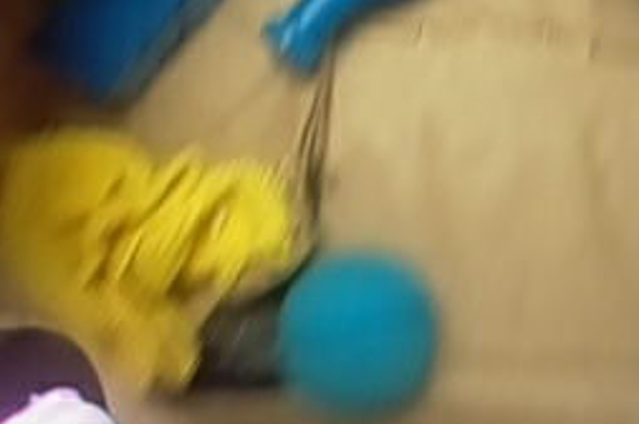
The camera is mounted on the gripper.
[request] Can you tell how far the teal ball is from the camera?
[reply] 20.0 centimeters.
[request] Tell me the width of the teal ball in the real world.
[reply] 3.9 centimeters.
